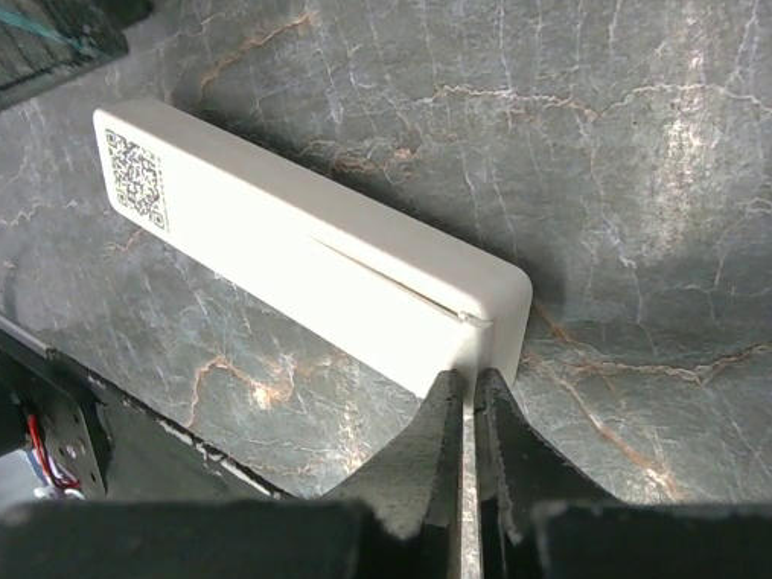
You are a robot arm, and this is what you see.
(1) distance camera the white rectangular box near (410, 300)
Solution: I'd estimate 14.5 cm.
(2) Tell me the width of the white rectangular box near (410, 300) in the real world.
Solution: 3.8 cm wide.
